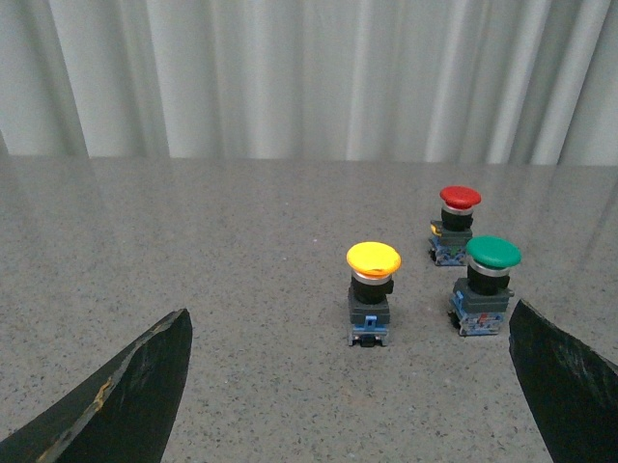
Question: Determine whether the yellow cap located at (374, 259) is narrower than 0.017 meters. True or false?
Answer: false

Question: Please compare the yellow cap located at (374, 259) and the red button located at (458, 197) and say which is nearer to the camera.
Answer: the yellow cap

Question: Along the viewing direction, how far away is the green button located at (492, 251)? Round it.
Answer: 0.28 meters

